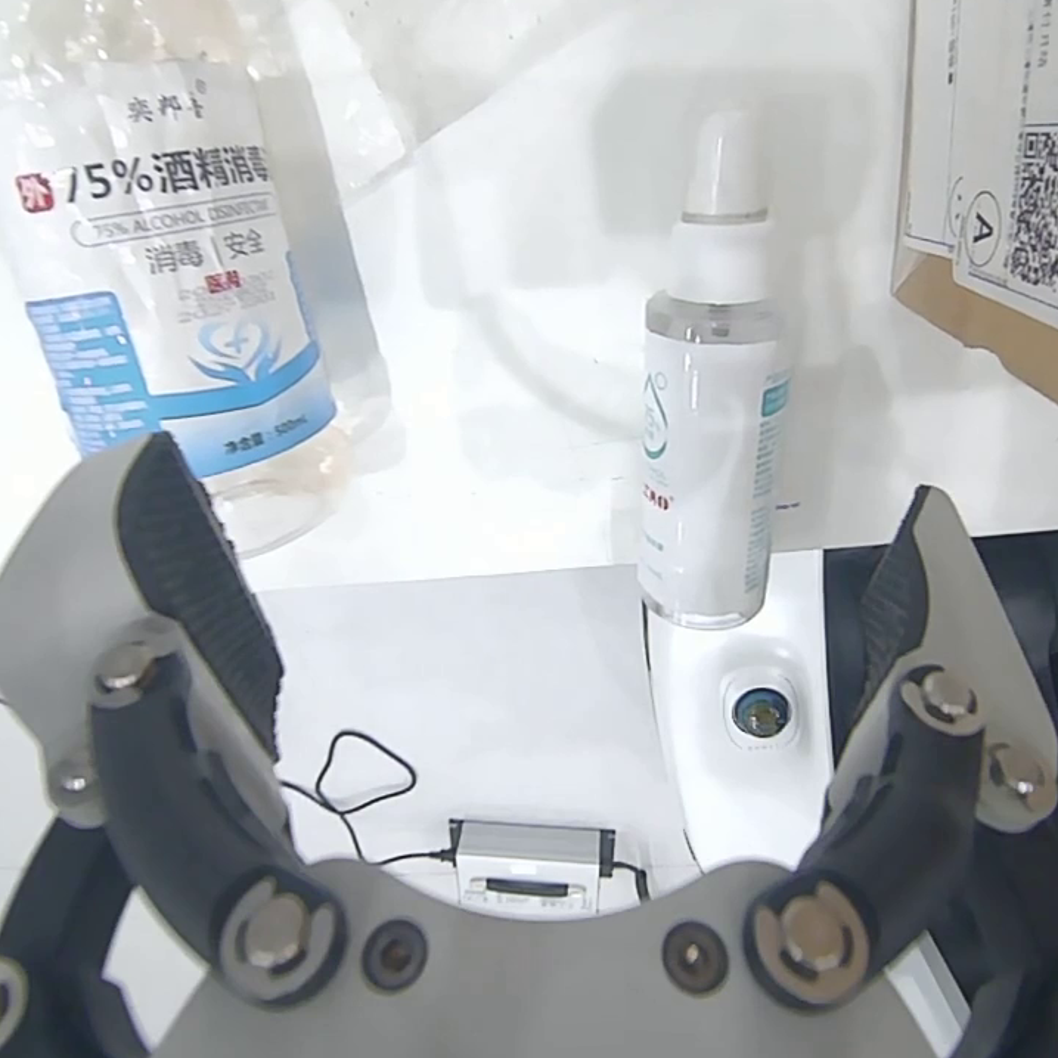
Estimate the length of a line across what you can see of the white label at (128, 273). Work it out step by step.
Physical size ≈ 5.8 cm
Edges: (27, 300), (283, 234)
Size in pixels = √((283 - 27)² + (300 - 234)²) = 264 px
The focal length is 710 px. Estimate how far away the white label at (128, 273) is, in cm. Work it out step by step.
Distance from the camera = focal length · physical size / size in pixels = 710 · 5.8 / 264 = 15.6 cm
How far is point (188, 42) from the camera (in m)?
0.148
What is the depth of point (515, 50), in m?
0.180
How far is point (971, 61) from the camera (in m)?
0.140
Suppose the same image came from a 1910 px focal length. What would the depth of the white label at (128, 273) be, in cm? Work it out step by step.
Distance from the camera = focal length · physical size / size in pixels = 1910 · 5.8 / 264 = 42.0 cm
